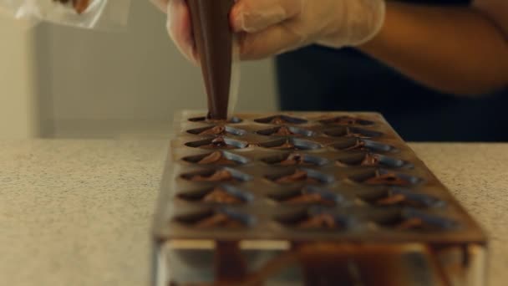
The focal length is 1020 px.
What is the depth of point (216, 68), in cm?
58.0
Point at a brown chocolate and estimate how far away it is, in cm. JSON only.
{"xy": [308, 200], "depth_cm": 44.6}
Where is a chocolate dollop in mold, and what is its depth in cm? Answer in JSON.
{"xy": [414, 221], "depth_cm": 41.7}
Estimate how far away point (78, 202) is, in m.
0.54
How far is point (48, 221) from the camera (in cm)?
50.4
